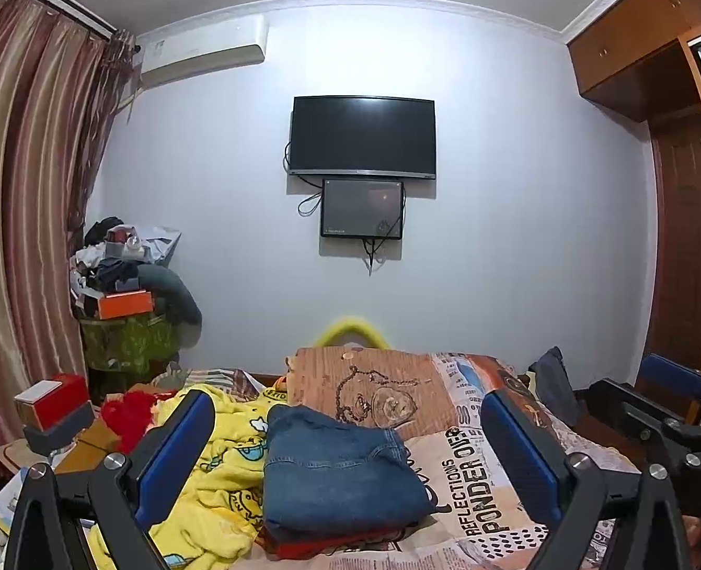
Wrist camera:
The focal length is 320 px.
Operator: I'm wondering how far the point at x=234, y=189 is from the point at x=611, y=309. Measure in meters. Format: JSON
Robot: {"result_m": 2.40}
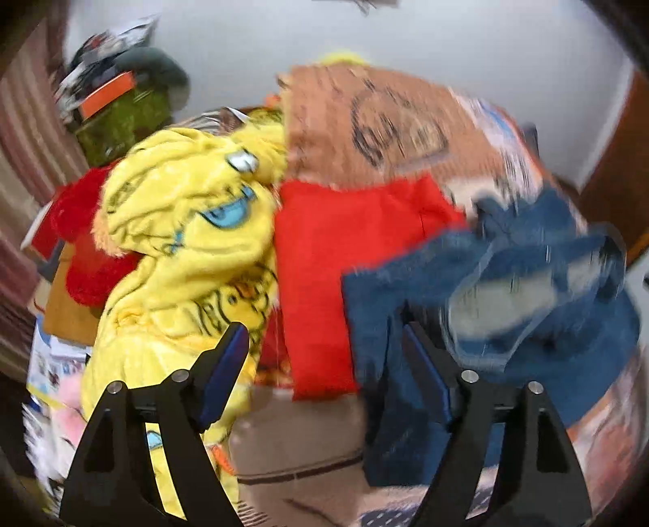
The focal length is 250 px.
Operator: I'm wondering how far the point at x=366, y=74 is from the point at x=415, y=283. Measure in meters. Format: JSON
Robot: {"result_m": 0.47}
